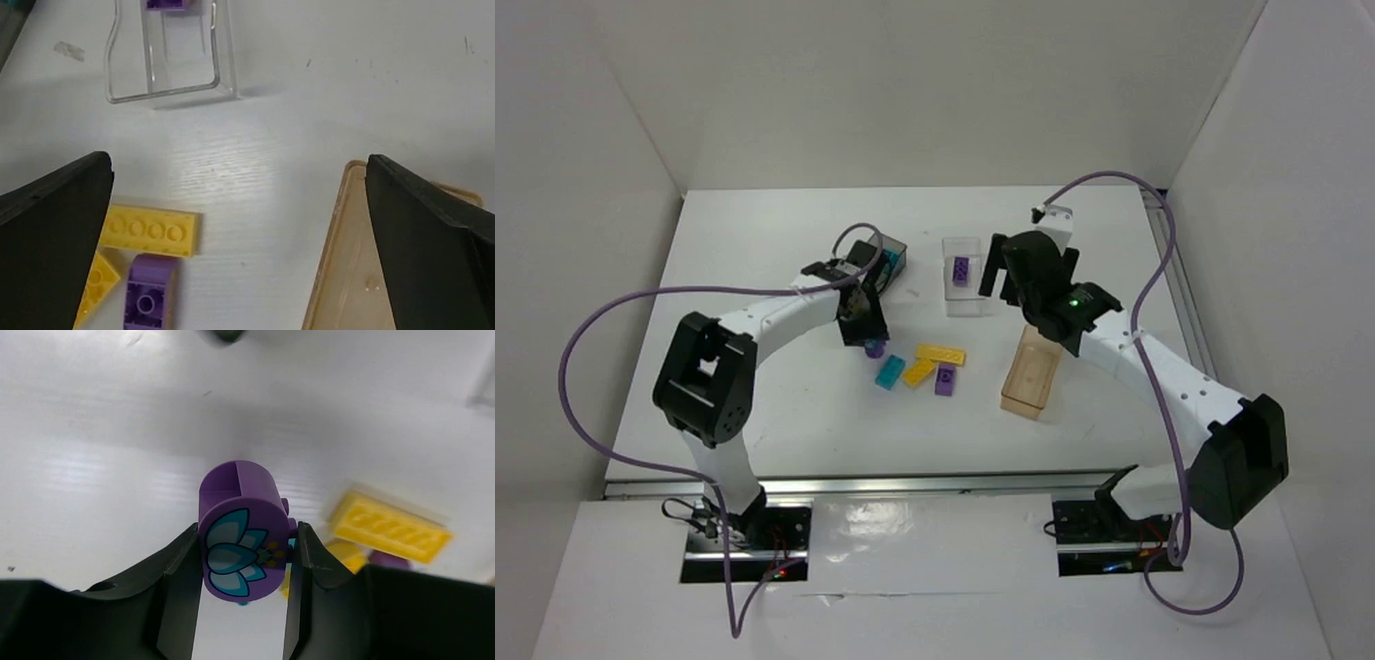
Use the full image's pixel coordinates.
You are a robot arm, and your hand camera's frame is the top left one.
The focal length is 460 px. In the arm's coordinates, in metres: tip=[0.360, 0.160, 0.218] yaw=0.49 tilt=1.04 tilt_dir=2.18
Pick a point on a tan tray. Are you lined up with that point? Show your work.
Tan tray: pixel (360, 319)
Going straight down, the gripper lands at: (303, 172)
Error right in the image ≈ 0.039 m
Error up in the image ≈ -0.103 m
Image right, in the arm's axes = (cos(yaw), sin(yaw)) = (cos(0.49), sin(0.49)) = (0.882, 0.471)
Image up, in the arm's axes = (-sin(yaw), cos(yaw)) = (-0.471, 0.882)
Move = error right × image right + error up × image up = 0.039 × (0.882, 0.471) + (-0.103) × (-0.471, 0.882) = (0.083, -0.072) m
New position = tip + move = (0.360, 0.160) + (0.083, -0.072) = (0.443, 0.088) m
Length of the move = √(0.083² + (-0.072)²) = 0.110 m
Lined up (within 0.02 m)? 0.110 ≥ 0.02, so no
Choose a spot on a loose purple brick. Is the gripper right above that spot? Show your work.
Loose purple brick: pixel (149, 298)
Going straight down, the gripper lands at: (303, 172)
Error right in the image ≈ -0.114 m
Error up in the image ≈ -0.093 m
Image right, in the arm's axes = (cos(yaw), sin(yaw)) = (cos(0.49), sin(0.49)) = (0.882, 0.471)
Image up, in the arm's axes = (-sin(yaw), cos(yaw)) = (-0.471, 0.882)
Move = error right × image right + error up × image up = -0.114 × (0.882, 0.471) + (-0.093) × (-0.471, 0.882) = (-0.057, -0.136) m
New position = tip + move = (0.360, 0.160) + (-0.057, -0.136) = (0.303, 0.024) m
Length of the move = √((-0.057)² + (-0.136)²) = 0.147 m
Lined up (within 0.02 m)? 0.147 ≥ 0.02, so no
